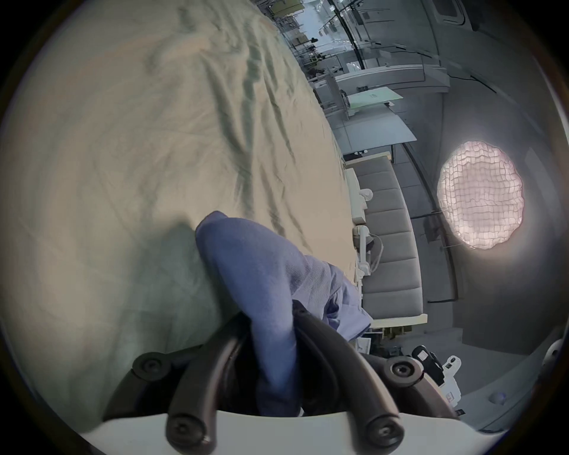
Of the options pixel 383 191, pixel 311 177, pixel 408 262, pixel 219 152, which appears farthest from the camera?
pixel 383 191

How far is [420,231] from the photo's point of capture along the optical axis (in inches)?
48.39

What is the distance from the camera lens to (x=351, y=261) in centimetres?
58.5

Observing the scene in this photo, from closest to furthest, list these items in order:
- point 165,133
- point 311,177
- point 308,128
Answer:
point 165,133 → point 311,177 → point 308,128

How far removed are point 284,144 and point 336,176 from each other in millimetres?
446

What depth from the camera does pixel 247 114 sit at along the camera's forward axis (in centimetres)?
13.4

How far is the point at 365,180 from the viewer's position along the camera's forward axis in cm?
106.8

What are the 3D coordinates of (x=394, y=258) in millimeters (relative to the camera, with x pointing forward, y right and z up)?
(790, 604, -164)

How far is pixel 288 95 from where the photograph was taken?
0.271 m

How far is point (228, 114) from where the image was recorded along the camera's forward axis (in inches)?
4.40

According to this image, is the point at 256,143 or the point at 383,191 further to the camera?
the point at 383,191

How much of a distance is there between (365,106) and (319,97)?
2.306m

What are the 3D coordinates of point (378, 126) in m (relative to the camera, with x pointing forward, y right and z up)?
(2.561, 1.821, 1.972)

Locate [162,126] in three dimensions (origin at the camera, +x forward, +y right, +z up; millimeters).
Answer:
(64, -66, 55)

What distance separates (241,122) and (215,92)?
0.118ft

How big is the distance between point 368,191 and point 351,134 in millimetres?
2710

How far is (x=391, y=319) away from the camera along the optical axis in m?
0.696

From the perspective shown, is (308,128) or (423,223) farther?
(423,223)

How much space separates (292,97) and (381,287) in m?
0.917

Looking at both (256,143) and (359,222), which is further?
(359,222)

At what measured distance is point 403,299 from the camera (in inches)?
27.14

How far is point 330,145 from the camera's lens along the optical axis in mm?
660

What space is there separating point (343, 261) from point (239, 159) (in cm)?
40.0
